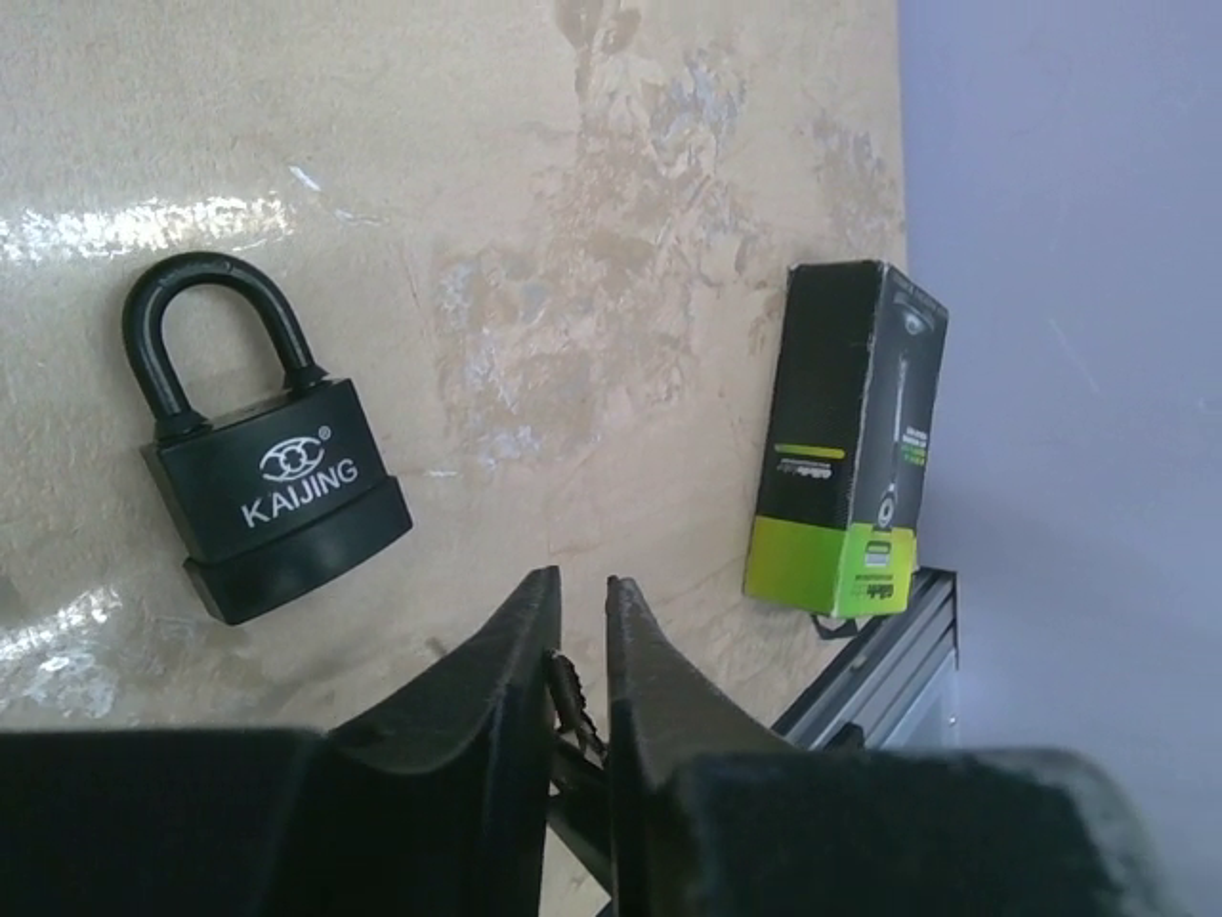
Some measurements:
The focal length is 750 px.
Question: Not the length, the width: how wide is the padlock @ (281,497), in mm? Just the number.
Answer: 50

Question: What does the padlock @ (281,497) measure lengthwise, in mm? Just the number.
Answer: 88

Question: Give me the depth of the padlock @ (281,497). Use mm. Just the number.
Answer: 188

